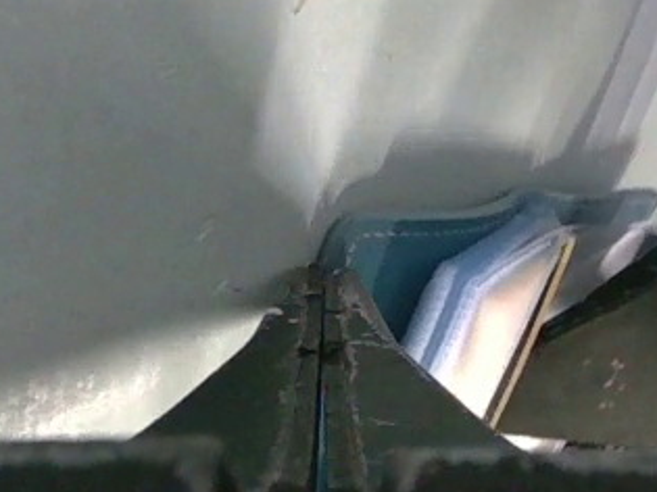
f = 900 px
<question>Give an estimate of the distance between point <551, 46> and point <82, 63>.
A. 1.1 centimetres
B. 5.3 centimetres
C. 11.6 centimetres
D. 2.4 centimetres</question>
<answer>C</answer>
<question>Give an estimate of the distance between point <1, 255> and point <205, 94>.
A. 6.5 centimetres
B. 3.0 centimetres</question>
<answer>B</answer>
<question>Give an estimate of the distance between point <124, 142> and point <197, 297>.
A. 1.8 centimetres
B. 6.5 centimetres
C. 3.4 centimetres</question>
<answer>C</answer>
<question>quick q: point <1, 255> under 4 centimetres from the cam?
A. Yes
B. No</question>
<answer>B</answer>
